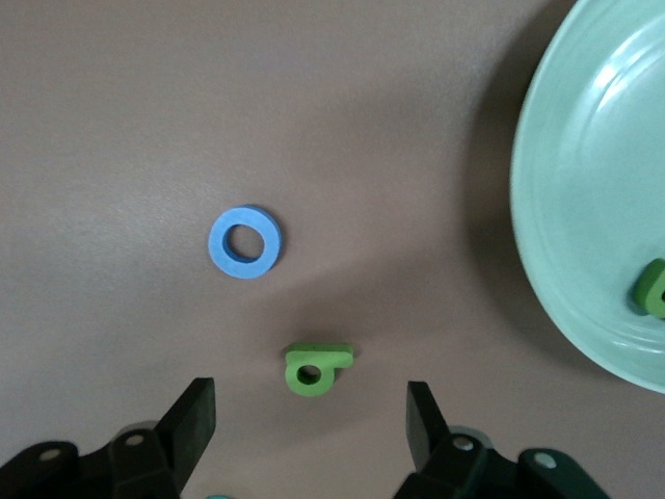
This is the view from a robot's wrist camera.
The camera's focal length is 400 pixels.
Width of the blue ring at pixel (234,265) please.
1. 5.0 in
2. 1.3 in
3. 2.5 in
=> 2. 1.3 in
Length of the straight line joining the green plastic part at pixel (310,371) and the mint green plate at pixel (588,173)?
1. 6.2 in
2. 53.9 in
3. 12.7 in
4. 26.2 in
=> 1. 6.2 in
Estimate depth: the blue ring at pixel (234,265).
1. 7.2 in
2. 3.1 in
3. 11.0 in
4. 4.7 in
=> 1. 7.2 in
